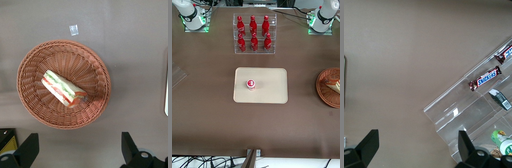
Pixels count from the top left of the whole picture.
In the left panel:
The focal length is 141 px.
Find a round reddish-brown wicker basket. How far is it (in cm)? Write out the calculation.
Pixel: (34, 103)
Opposite edges: (16, 84), (110, 84)
Apparent size = 110 - 16 = 94 px
Actual size ≈ 29.7 cm
Depth = focal length × actual size / apparent size = 141 × 29.7 / 94 = 44.5 cm
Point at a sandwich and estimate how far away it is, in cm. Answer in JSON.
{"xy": [63, 89], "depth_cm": 39.7}
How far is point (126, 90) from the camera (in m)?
0.50
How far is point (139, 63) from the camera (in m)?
0.47
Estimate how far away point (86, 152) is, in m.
0.57
